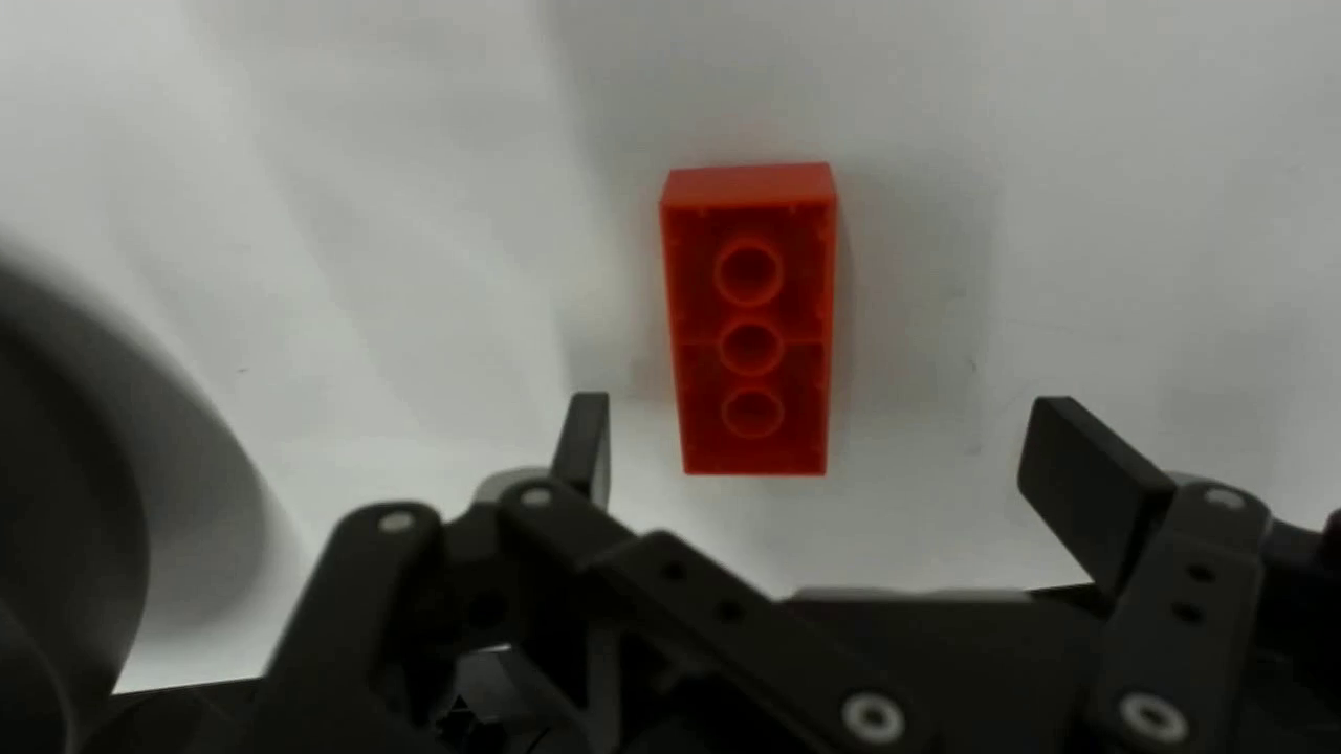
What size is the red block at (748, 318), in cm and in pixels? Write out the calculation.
Real size ≈ 6.6 cm
Opposite edges: (748, 167), (748, 473)
Size in pixels = 473 - 167 = 306 px
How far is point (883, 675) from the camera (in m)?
0.072
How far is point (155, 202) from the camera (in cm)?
17.9
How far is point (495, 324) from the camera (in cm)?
18.5
